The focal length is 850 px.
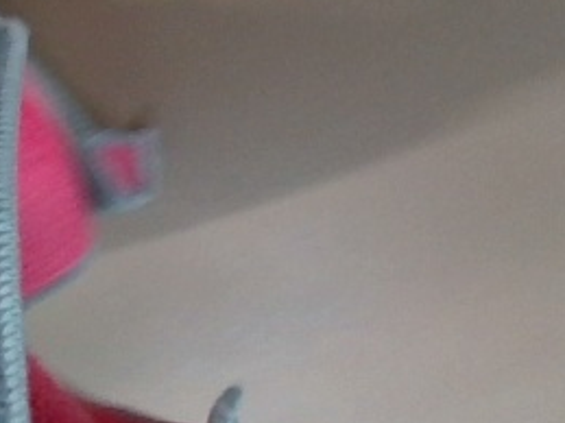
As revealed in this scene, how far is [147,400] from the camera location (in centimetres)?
36.1

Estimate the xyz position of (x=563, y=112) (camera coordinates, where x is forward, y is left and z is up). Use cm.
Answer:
(27.5, -9.1, 3.2)

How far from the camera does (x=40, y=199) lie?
0.26m

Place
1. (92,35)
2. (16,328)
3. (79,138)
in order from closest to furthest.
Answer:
(16,328)
(92,35)
(79,138)

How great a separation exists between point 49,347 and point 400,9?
0.19 m

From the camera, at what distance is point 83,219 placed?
11.17 inches

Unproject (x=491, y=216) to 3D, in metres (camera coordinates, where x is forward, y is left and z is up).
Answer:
(0.306, -0.075, -0.002)

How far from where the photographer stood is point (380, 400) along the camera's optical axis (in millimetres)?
378

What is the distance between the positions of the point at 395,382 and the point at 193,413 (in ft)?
0.30

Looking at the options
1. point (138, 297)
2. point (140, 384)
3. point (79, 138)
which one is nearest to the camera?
point (79, 138)

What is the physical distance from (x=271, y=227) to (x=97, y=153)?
6.7cm

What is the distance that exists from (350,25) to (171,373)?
0.17 meters

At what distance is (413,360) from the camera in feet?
1.18

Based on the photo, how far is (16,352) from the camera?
0.17 metres

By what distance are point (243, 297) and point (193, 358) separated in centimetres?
4.2

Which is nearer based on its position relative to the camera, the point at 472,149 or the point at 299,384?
the point at 472,149

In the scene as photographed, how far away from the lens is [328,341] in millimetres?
346

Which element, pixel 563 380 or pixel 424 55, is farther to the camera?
pixel 563 380

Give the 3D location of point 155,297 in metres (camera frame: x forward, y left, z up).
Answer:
(0.317, 0.048, -0.033)

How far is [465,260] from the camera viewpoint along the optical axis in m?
0.32

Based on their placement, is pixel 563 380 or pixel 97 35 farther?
pixel 563 380

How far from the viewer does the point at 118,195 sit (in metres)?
0.28
